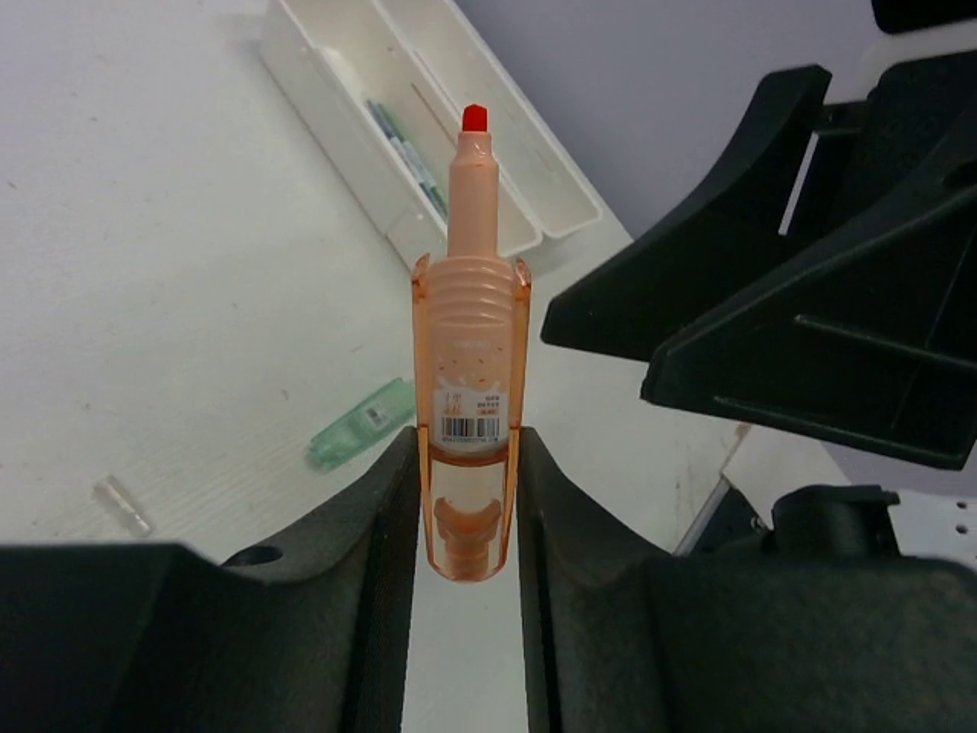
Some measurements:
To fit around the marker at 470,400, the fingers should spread 1.0 inches.
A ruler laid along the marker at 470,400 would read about 4.3 inches.
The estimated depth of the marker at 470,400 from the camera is 5.2 inches.
